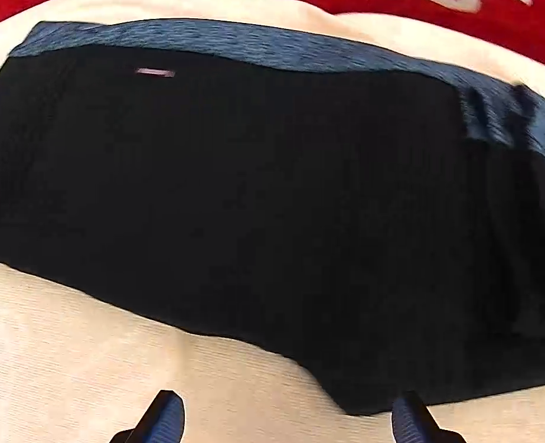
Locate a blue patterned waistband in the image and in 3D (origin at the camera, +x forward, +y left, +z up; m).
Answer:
(289, 52), at (0.218, -0.010, 0.112)

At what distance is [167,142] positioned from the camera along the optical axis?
0.644 feet

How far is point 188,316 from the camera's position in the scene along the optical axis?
15.8 cm

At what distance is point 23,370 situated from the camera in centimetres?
16.0

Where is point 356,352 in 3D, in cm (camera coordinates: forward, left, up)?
(14.8, -3.7, -5.7)

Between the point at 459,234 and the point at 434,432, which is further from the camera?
the point at 459,234

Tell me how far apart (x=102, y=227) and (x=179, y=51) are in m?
0.13

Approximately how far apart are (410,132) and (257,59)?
105 mm

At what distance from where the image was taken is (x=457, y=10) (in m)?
0.23

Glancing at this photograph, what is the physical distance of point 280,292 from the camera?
160 millimetres

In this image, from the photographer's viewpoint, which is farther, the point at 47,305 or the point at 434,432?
the point at 47,305

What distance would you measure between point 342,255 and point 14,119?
0.800 feet

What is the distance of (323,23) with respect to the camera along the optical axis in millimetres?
260

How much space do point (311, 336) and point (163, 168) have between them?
0.12 metres

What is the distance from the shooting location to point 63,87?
0.714 feet

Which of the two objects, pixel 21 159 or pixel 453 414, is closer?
pixel 453 414

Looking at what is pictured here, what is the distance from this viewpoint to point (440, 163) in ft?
0.61

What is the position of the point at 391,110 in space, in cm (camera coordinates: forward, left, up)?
(20.2, -6.9, 6.9)
